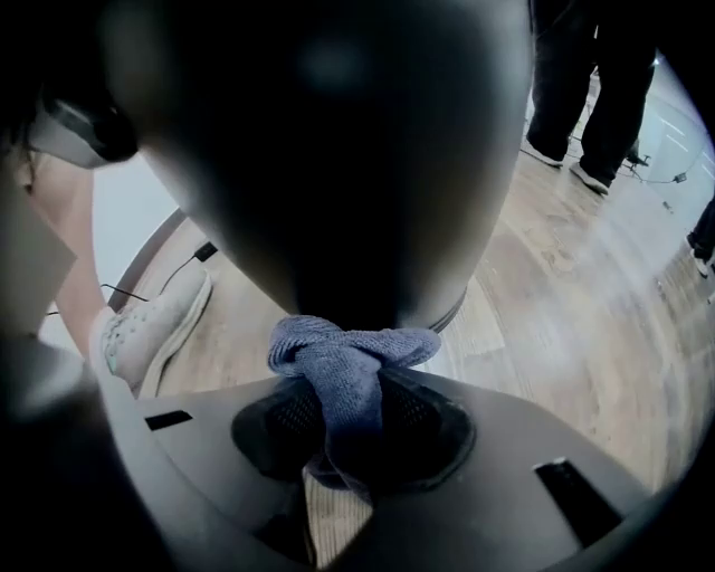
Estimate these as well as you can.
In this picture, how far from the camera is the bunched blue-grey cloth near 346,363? 0.077 metres
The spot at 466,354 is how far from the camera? 0.124 metres
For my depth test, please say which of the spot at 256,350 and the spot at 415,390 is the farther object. The spot at 256,350
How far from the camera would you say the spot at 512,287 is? 0.144 metres
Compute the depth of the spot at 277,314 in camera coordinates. 0.194 metres
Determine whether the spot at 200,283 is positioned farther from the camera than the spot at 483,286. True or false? True
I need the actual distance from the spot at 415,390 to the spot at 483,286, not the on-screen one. 0.146 metres
